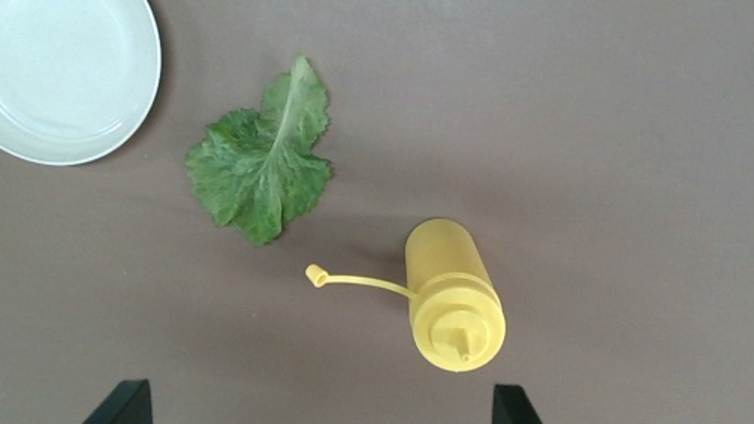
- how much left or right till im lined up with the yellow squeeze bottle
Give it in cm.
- 7.1 cm to the right
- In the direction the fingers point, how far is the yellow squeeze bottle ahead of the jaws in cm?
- 19.9 cm
